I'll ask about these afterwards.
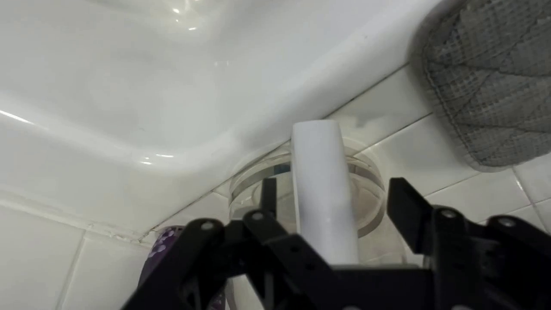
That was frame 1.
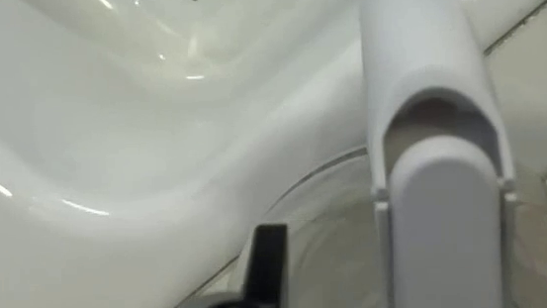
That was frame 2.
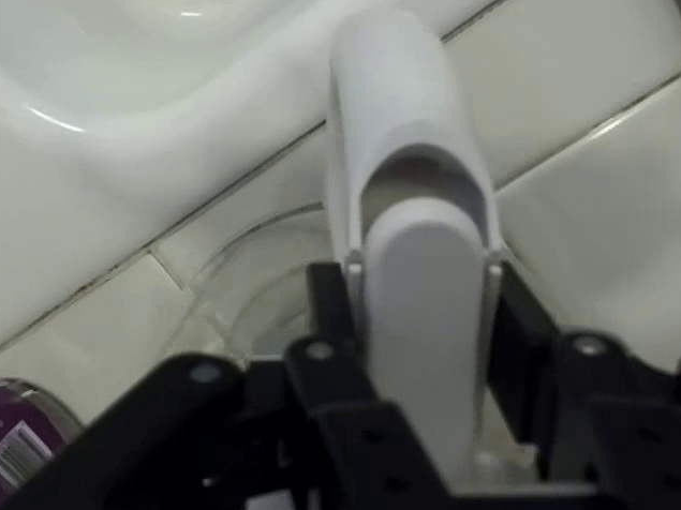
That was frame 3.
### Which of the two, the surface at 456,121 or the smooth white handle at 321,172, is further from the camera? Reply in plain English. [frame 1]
It would be the surface at 456,121.

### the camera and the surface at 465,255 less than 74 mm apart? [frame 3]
No.

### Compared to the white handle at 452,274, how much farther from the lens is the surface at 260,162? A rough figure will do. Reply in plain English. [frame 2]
Something like 163 mm.

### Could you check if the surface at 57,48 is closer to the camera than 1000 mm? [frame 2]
Yes.

